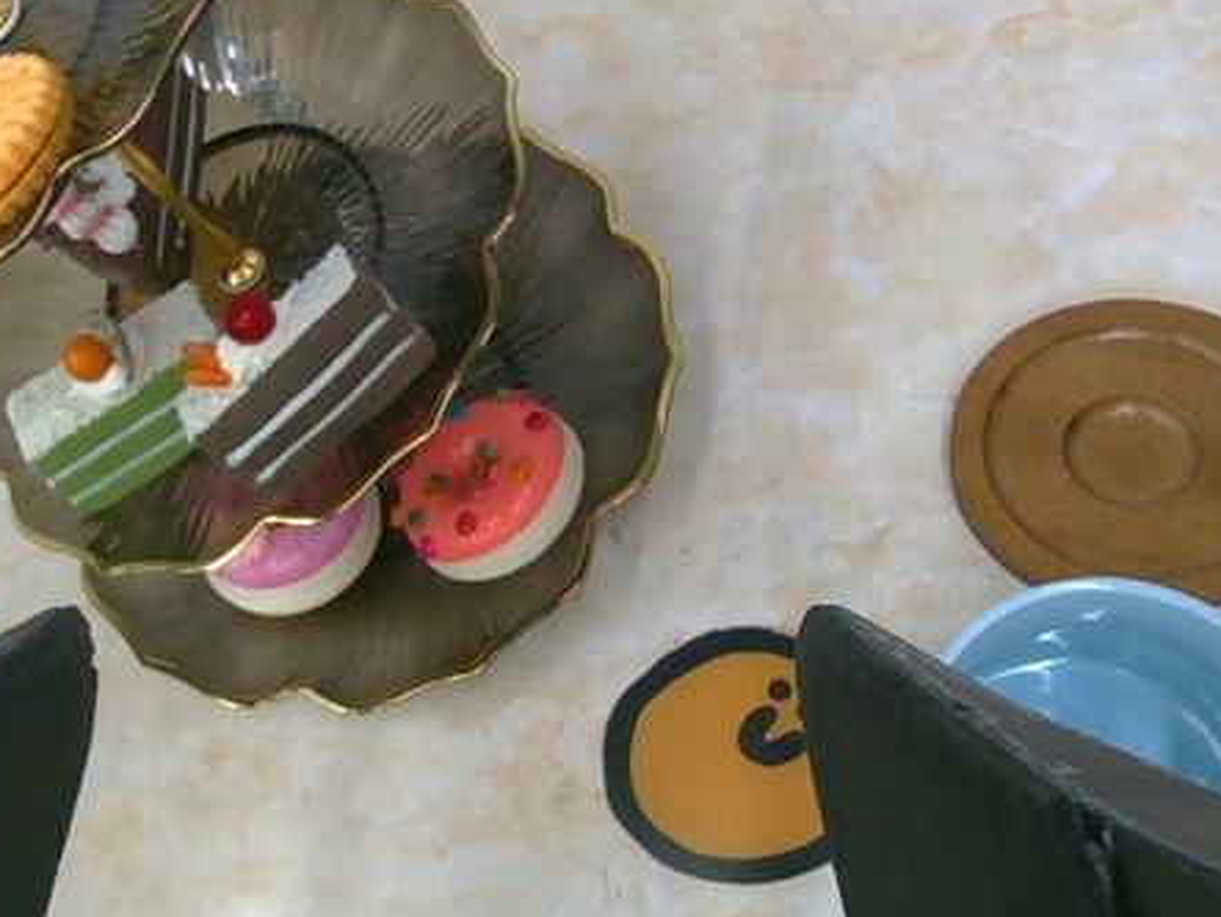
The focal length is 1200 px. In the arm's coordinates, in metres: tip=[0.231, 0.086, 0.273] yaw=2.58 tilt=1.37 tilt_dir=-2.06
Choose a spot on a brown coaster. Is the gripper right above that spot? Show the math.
Brown coaster: pixel (1136, 440)
Going straight down, the gripper lands at: (717, 914)
Gap right in the image ≈ 0.150 m
Gap up in the image ≈ 0.138 m
Image right, in the arm's axes = (cos(yaw), sin(yaw)) = (cos(2.58), sin(2.58)) = (-0.846, 0.533)
Image up, in the arm's axes = (-sin(yaw), cos(yaw)) = (-0.533, -0.846)
Move = gap right * image right + gap up * image up = 0.150 * (-0.846, 0.533) + 0.138 * (-0.533, -0.846) = (-0.200, -0.037) m
Target = tip + move = (0.231, 0.086) + (-0.200, -0.037) = (0.031, 0.049) m
Length of the move = sqrt((-0.200)^2 + (-0.037)^2) = 0.203 m
Lined up (within 0.02 m)? 0.203 >= 0.02, so no
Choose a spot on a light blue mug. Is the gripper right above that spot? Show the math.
Light blue mug: pixel (1106, 650)
Going straight down, the gripper lands at: (717, 914)
Gap right in the image ≈ 0.120 m
Gap up in the image ≈ 0.061 m
Image right, in the arm's axes = (cos(yaw), sin(yaw)) = (cos(2.58), sin(2.58)) = (-0.846, 0.533)
Image up, in the arm's axes = (-sin(yaw), cos(yaw)) = (-0.533, -0.846)
Move = gap right * image right + gap up * image up = 0.120 * (-0.846, 0.533) + 0.061 * (-0.533, -0.846) = (-0.134, 0.012) m
Target = tip + move = (0.231, 0.086) + (-0.134, 0.012) = (0.097, 0.098) m
Length of the move = sqrt((-0.134)^2 + 0.012^2) = 0.135 m
Lined up (within 0.02 m)? 0.135 >= 0.02, so no
